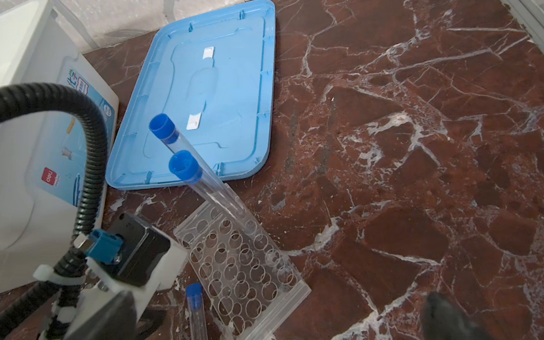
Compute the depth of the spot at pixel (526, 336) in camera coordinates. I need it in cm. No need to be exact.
23 cm

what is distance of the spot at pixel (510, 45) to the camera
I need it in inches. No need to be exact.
13 in

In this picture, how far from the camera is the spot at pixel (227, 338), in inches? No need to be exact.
11 in

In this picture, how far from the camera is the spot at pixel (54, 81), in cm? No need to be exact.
35 cm

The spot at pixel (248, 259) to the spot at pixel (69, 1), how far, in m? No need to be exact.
0.62 m

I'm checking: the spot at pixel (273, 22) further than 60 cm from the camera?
No

